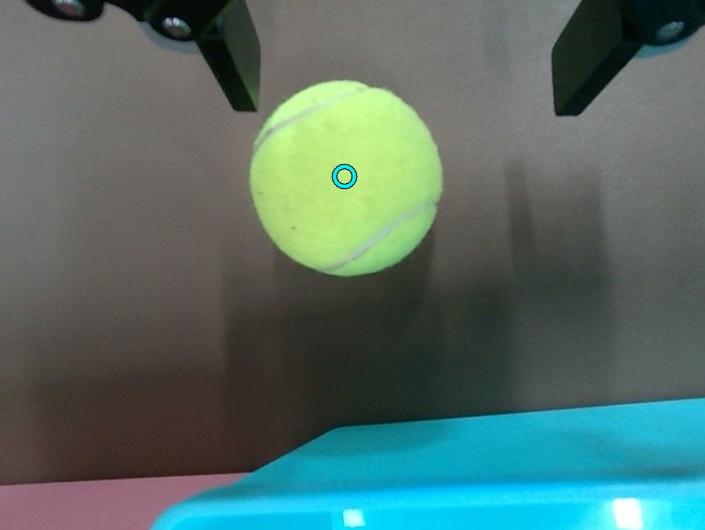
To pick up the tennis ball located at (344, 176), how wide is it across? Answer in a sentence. The real-world width of the tennis ball located at (344, 176) is close to 61 millimeters.
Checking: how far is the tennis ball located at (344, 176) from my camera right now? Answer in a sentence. The depth of the tennis ball located at (344, 176) is 151 millimeters.
